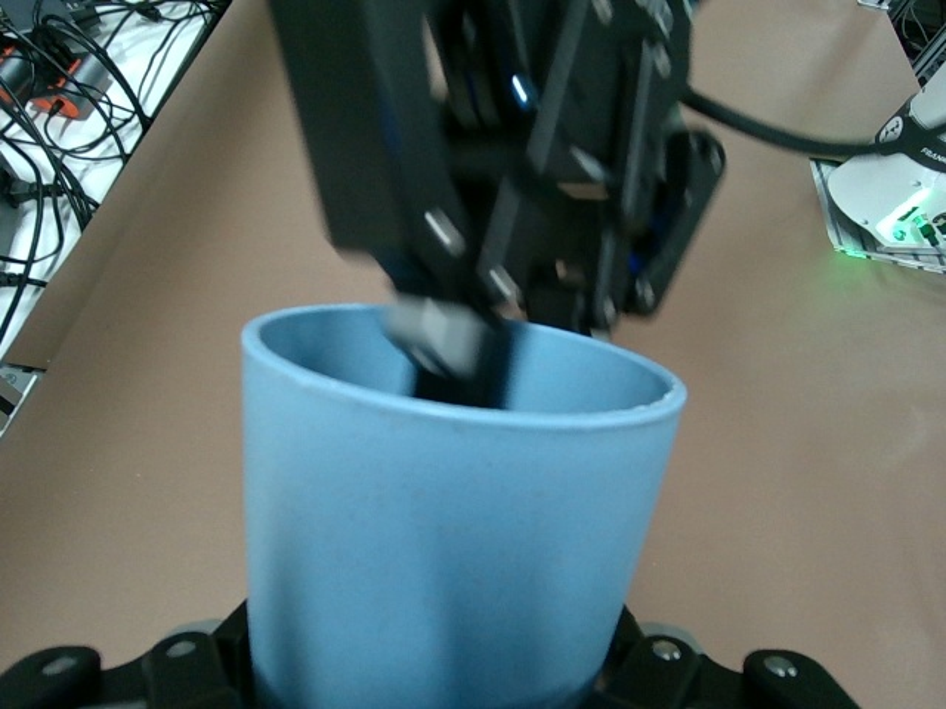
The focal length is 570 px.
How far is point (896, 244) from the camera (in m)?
0.816
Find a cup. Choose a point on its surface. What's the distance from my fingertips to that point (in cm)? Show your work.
Where the fingertips would meet: pixel (441, 577), depth ≈ 16.4 cm
Cup: pixel (441, 550), depth ≈ 8.2 cm
Ahead = object depth - fingertip depth = 8.2 - 16.4 = -8.2 cm
Right of the fingertips ≈ 0.5 cm
Down from the fingertips ≈ -3.5 cm
Total distance = √(ahead² + right² + down²) = √((-8.2)² + 0.5² + (-3.5)²) = 8.9 cm
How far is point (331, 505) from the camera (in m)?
0.082
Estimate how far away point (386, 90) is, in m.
0.107
